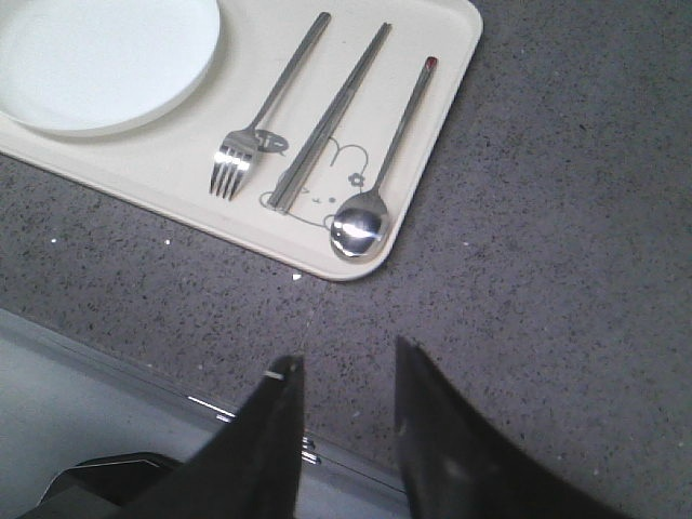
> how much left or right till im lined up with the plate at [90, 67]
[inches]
left: 7.8 inches
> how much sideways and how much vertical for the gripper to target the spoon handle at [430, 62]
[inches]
right: 2.5 inches and up: 2.3 inches
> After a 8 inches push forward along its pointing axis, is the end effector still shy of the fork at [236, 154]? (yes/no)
yes
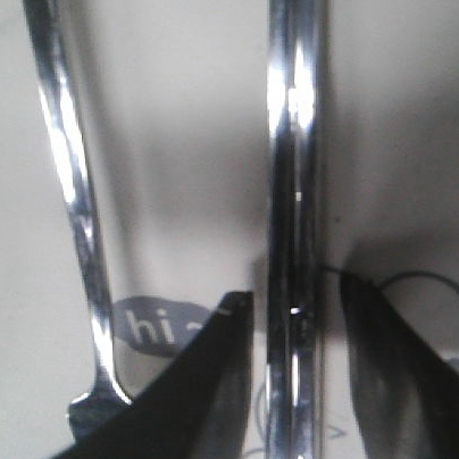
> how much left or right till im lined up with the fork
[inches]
left: 2.0 inches
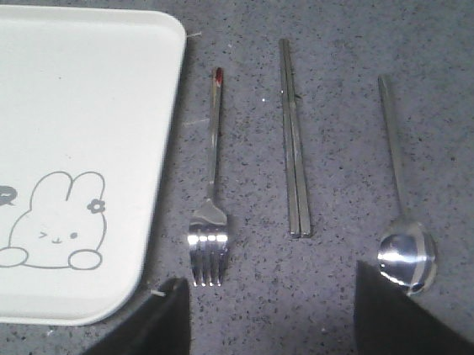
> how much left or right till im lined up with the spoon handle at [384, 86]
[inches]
right: 3.6 inches
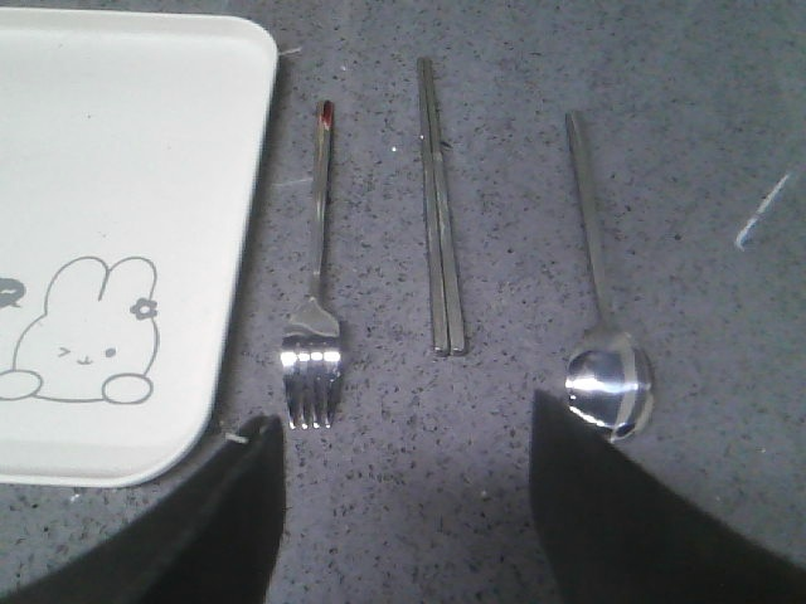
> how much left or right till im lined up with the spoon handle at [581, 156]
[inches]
right: 3.6 inches
